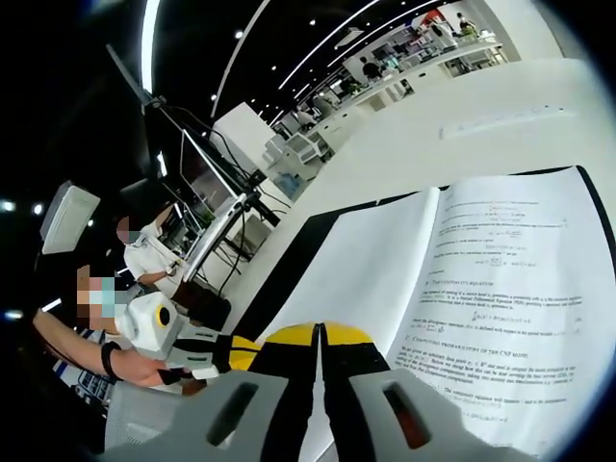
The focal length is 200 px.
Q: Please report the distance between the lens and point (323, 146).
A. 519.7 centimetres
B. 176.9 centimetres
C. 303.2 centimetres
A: C
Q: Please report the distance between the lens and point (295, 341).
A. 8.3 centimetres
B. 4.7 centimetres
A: A
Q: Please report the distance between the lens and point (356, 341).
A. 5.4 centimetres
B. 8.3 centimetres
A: B
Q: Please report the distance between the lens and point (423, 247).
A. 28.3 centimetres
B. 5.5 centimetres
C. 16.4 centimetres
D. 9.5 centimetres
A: C
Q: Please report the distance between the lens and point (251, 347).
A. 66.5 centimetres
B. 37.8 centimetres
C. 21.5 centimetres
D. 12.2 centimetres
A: C
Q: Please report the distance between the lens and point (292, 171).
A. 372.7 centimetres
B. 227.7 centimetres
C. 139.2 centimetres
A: A
